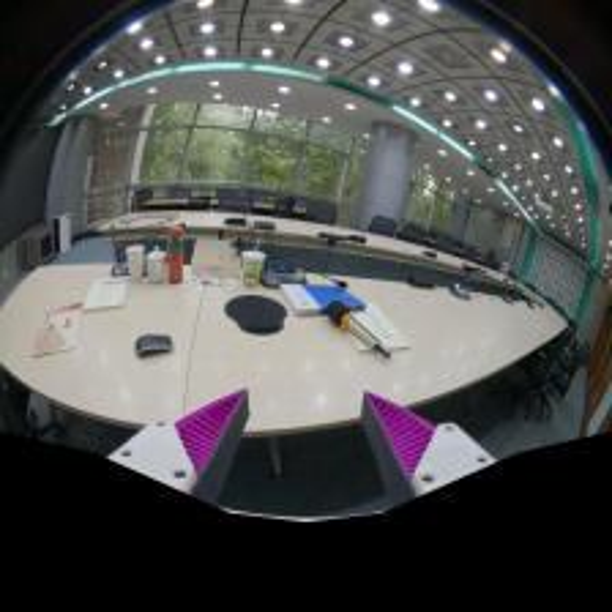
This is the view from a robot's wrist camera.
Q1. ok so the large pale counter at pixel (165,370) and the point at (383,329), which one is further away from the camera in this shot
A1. The point at (383,329) is farther.

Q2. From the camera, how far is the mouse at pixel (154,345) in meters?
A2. Approximately 0.50 m.

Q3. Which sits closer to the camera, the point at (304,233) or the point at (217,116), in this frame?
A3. The closer one is the point at (304,233).

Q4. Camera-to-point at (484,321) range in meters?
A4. Maybe 1.19 m.

